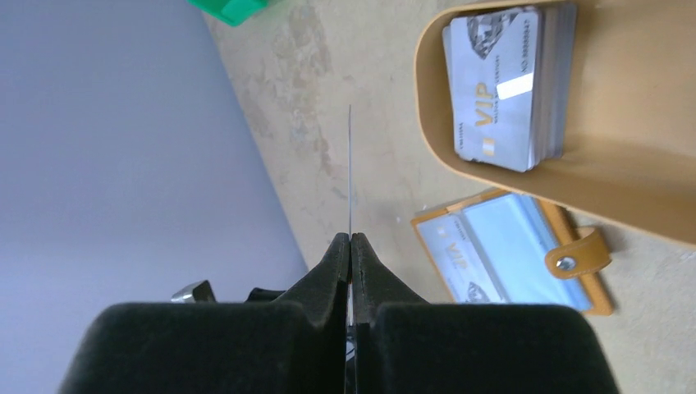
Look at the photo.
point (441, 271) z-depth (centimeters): 35.8
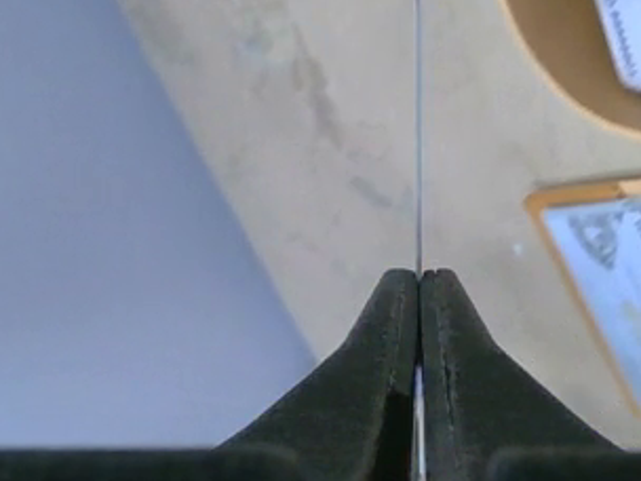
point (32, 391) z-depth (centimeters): 77.2
